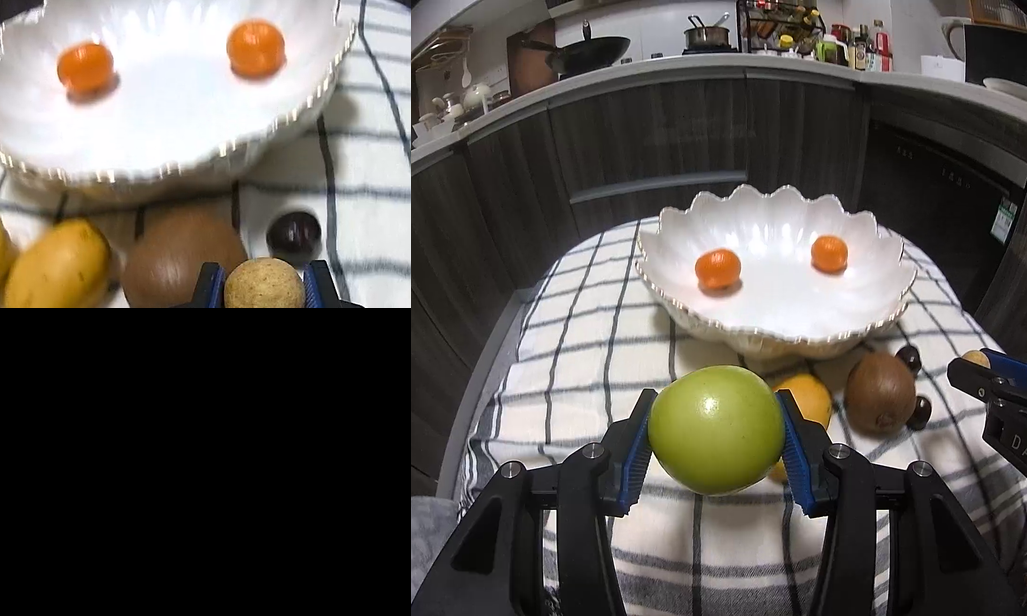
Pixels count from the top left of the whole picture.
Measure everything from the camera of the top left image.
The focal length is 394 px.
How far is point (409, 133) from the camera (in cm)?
27.6
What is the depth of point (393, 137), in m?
0.275
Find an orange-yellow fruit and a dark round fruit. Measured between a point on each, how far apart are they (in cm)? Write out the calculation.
Orange-yellow fruit: at (56, 283), depth ≈ 17.0 cm
Dark round fruit: at (293, 235), depth ≈ 20.3 cm
Gap in the image plane ≈ 12.0 cm
Depth gap = 20.3 - 17.0 = 3.3 cm
Straight-line distance = √(gap in the image plane² + depth gap²) = √(12.0² + 3.3²) = 12.4 cm
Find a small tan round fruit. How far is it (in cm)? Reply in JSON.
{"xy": [265, 300], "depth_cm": 10.8}
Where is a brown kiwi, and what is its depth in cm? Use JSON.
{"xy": [184, 267], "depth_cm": 16.4}
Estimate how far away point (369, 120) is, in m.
0.286
